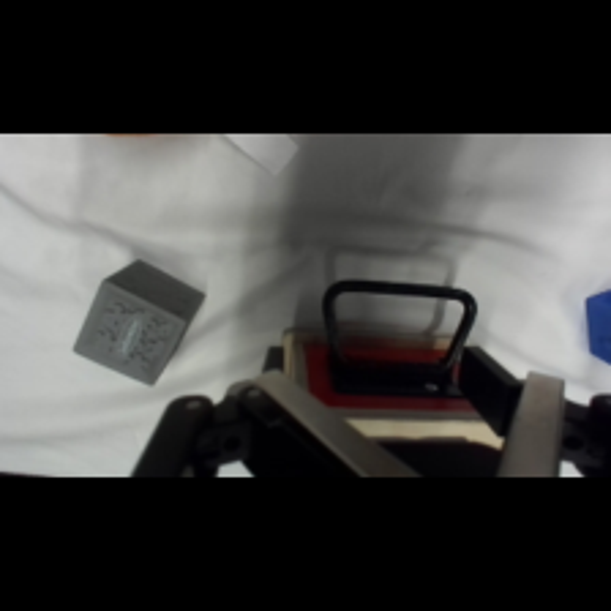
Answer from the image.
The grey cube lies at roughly 0.21 m from the camera.
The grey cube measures 0.05 m across.
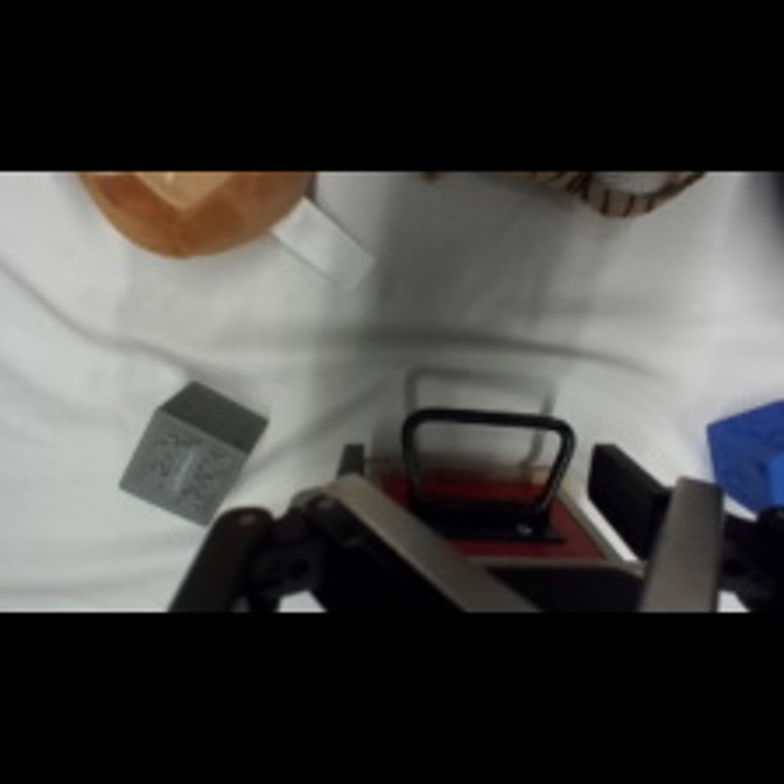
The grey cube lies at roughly 0.24 m from the camera.
